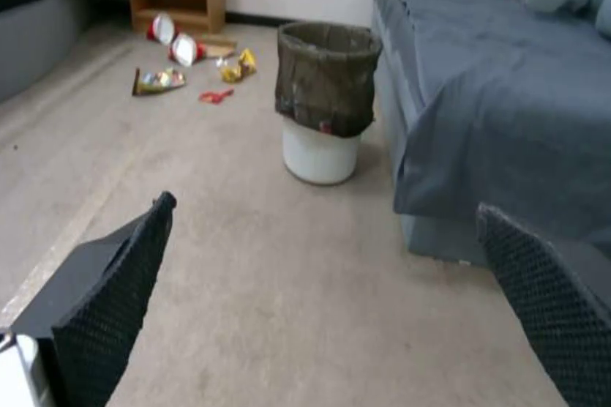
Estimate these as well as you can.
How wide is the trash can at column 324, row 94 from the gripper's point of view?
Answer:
It measures about 23 cm.
